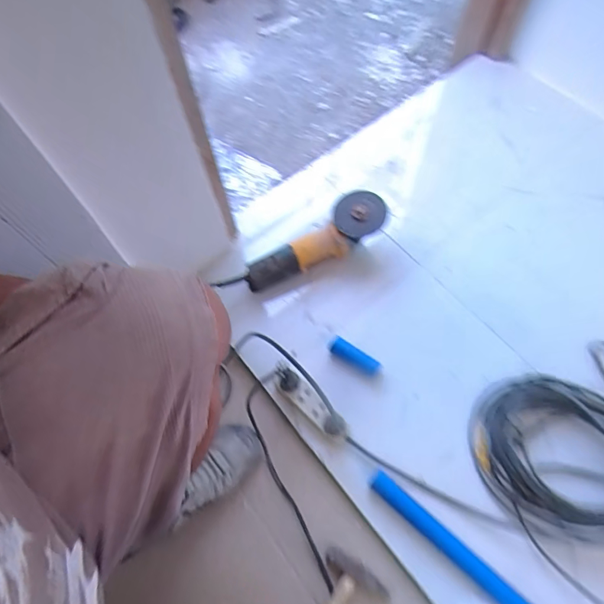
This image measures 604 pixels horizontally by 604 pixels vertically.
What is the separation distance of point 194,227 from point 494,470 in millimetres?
642

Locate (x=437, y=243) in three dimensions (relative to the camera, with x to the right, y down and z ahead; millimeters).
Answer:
(273, -117, 839)

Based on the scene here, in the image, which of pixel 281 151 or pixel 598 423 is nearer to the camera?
pixel 598 423

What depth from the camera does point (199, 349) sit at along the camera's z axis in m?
0.306

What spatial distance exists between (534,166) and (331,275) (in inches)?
21.14

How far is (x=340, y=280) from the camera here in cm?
80.2

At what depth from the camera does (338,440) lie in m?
0.674

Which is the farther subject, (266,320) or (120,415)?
(266,320)

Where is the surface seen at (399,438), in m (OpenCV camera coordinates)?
(0.166, 0.231, 0.706)

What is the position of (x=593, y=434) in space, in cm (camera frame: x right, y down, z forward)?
(46.2, 21.0, 66.0)

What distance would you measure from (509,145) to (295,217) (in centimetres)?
50.6

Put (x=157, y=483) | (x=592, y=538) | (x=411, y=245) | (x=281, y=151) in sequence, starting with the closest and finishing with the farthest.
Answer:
(x=157, y=483), (x=592, y=538), (x=411, y=245), (x=281, y=151)

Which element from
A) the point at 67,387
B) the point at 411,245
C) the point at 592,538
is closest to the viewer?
the point at 67,387

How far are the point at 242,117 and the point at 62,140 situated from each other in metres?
0.674

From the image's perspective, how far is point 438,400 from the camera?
711mm

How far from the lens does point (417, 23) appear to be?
1410mm

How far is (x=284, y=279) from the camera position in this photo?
0.809m

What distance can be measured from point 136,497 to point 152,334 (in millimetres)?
128

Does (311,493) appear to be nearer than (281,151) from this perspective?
Yes

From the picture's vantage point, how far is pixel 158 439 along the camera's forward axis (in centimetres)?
31.0

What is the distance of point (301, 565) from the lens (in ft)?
2.077

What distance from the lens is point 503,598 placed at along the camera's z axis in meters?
0.566

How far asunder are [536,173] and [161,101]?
31.46 inches
